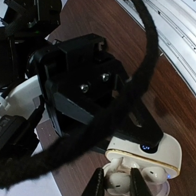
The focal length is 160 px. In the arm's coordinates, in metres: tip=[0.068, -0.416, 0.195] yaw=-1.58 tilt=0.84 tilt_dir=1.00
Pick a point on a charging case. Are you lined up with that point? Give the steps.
Charging case: at (169, 151)
Going straight down, the gripper lands at: (117, 175)
Gap right in the image ≈ 0.024 m
Gap up in the image ≈ 0.015 m
Image right, in the arm's axes = (cos(yaw), sin(yaw)) = (cos(-1.58), sin(-1.58)) = (-0.009, -1.000)
Image up, in the arm's axes = (-sin(yaw), cos(yaw)) = (1.000, -0.009)
Move = gap right × image right + gap up × image up = 0.024 × (-0.009, -1.000) + 0.015 × (1.000, -0.009) = (0.015, -0.024) m
New position = tip + move = (0.068, -0.416) + (0.015, -0.024) = (0.083, -0.440) m
Distance to move = √(0.015² + (-0.024)²) = 0.028 m
Lined up (within 0.02 m)? 0.028 ≥ 0.02, so no
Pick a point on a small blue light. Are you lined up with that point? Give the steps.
Small blue light: at (144, 148)
Going straight down, the gripper lands at: (117, 175)
Gap right in the image ≈ 0.010 m
Gap up in the image ≈ 0.018 m
Image right, in the arm's axes = (cos(yaw), sin(yaw)) = (cos(-1.58), sin(-1.58)) = (-0.009, -1.000)
Image up, in the arm's axes = (-sin(yaw), cos(yaw)) = (1.000, -0.009)
Move = gap right × image right + gap up × image up = 0.010 × (-0.009, -1.000) + 0.018 × (1.000, -0.009) = (0.018, -0.010) m
New position = tip + move = (0.068, -0.416) + (0.018, -0.010) = (0.086, -0.426) m
Distance to move = √(0.018² + (-0.010)²) = 0.021 m
Lined up (within 0.02 m)? 0.021 ≥ 0.02, so no
